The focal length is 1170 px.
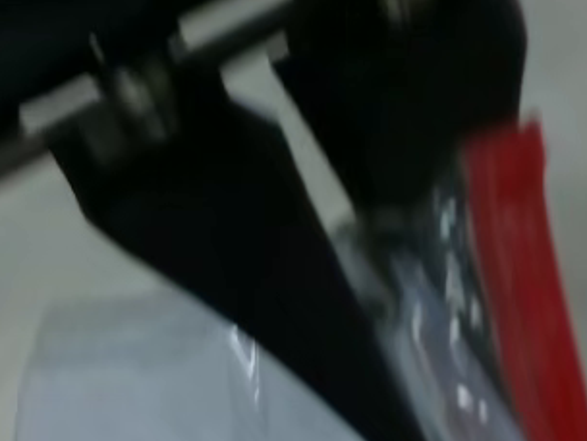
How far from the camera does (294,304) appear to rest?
15.9 centimetres

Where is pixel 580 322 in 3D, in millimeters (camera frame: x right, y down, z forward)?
(66, 24, 273)

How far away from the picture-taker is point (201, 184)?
0.153m

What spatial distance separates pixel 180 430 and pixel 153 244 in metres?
0.162

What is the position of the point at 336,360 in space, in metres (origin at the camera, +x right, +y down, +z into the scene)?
(0.006, 0.019, 0.162)

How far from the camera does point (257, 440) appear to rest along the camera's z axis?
0.969ft

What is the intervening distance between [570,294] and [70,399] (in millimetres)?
142

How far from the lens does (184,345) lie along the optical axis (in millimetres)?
322

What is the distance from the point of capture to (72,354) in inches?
13.32

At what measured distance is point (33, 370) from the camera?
34.2cm

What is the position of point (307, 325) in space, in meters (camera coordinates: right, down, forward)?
(0.002, 0.014, 0.160)

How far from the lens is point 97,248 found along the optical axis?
0.356 metres

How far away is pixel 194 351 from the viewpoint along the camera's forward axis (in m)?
0.320

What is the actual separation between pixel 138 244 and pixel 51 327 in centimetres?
20.1

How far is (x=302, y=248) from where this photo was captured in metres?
0.157
